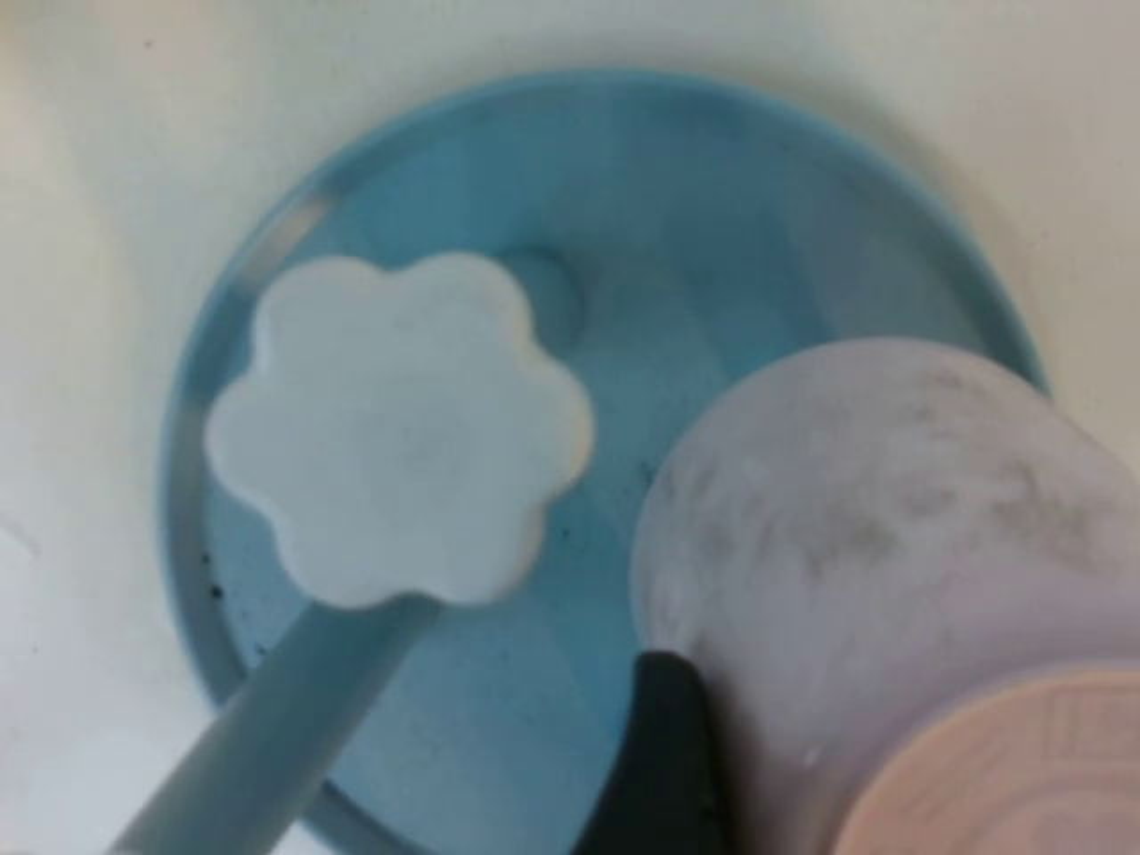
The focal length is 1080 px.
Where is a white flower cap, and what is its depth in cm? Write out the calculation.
Pixel: (401, 428)
Edges: (203, 437), (595, 426)
Size in the image = √((595 - 203)² + (437 - 426)²) = 392 px
Actual size ≈ 3.4 cm
Distance = focal length × actual size / size in the image = 1080 × 3.4 / 392 = 9.4 cm
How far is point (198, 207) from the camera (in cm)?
23.8
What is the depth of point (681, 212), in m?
0.23
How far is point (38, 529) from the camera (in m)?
0.25
